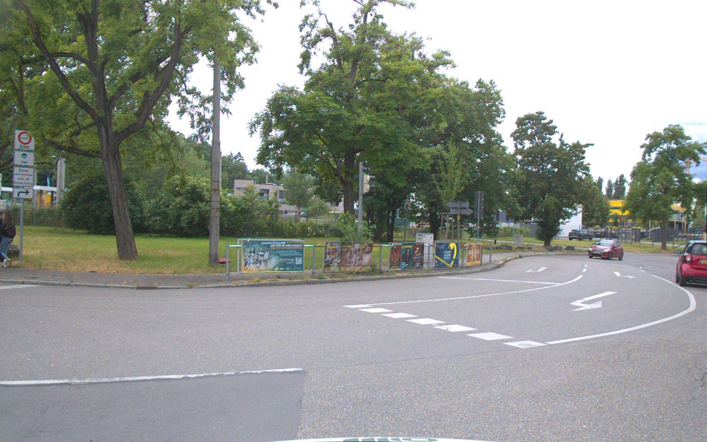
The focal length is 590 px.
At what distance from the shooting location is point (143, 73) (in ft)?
65.2

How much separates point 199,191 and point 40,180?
17725mm

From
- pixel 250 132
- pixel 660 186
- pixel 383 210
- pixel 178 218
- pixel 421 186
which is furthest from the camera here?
pixel 660 186

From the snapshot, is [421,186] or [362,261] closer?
[362,261]

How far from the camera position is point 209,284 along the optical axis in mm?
16160

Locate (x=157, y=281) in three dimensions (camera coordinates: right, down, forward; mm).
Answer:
(-5557, 1692, 16409)

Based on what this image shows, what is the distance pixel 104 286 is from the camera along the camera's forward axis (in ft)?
50.5

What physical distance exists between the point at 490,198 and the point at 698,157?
33461mm

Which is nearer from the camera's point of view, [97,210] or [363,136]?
[363,136]

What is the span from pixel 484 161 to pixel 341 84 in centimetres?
2606

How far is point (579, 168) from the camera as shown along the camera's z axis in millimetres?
54378

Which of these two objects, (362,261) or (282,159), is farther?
(282,159)

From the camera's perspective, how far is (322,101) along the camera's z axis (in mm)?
22722

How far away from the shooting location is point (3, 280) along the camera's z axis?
15.4 metres

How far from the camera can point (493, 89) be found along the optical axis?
145 ft

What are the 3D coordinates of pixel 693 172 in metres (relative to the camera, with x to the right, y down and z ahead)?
(35.62, -4.51, 63.28)

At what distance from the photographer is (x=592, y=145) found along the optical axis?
174 ft

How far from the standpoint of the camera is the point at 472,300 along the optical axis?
12.8 m

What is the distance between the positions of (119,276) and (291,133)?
28.8 feet

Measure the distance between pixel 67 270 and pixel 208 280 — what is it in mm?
4311

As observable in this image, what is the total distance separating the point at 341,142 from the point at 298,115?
9.17 feet

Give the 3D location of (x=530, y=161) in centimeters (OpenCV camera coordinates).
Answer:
(1562, -488, 5428)

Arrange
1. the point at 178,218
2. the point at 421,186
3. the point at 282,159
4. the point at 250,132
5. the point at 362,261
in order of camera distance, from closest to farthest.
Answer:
the point at 362,261, the point at 250,132, the point at 282,159, the point at 178,218, the point at 421,186
